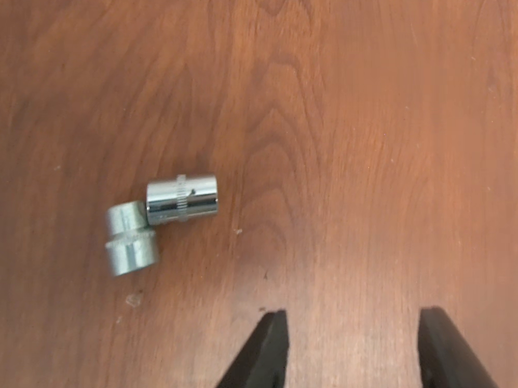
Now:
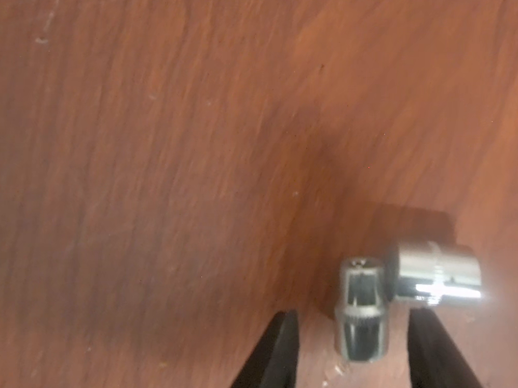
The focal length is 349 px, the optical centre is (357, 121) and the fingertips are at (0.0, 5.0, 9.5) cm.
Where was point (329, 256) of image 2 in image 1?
[101, 211]
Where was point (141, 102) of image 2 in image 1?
out of view
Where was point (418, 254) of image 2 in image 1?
[164, 184]
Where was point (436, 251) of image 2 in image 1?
[181, 179]
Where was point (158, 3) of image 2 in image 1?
out of view
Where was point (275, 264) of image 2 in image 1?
[49, 230]
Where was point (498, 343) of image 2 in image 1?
[267, 245]
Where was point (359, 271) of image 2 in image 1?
[118, 208]
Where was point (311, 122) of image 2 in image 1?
[61, 109]
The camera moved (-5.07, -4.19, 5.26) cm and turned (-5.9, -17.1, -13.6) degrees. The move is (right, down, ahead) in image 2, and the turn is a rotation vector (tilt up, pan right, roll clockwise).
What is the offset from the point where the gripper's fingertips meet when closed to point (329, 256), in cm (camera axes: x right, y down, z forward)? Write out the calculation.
Match in image 1: (101, 211)
Lens distortion: small
With the camera's turn undone = (101, 211) rotated by (5.9, 17.1, 13.6) degrees = (230, 122)
Parallax in y = 122 - 256 = -134 px
Pixels from centre = 122 - 121 = 1 px
Depth = (focal length × move down - pixels from centre × move ahead) / parallax = (349 × (-4.19) - 1 × 5.26) / (-134) = (-1462.31 - 5.26) / (-134) = -1467.57 / (-134) = 11.0 cm
Right of the camera ≈ -0.9 cm
Down from the camera ≈ 4.0 cm
Offset = (right, down, depth) - fingertips = (-0.9, 4.0, 11.0) - (0.0, 5.0, 9.5) = (-0.9, -1.0, 1.5) cm
If I closed now, would that point be between the fingertips? no
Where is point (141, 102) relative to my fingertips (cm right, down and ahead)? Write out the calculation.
Match in image 1: out of view, so can't triangulate
Depth by eye ≈ 10.1 cm
Right of the camera = (x - centre x) × depth / focal length = (141 - 357) × 10.1 / 349 = -6.3 cm
Down from the camera = (y - centre y) × depth / focal length = (102 - 121) × 10.1 / 349 = -0.5 cm
Offset = (right, down, depth) - fingertips = (-6.3, -0.5, 10.1) - (0.0, 5.0, 9.5) = (-6.3, -5.5, 0.6) cm
If I closed now, would that point be between the fingertips? no
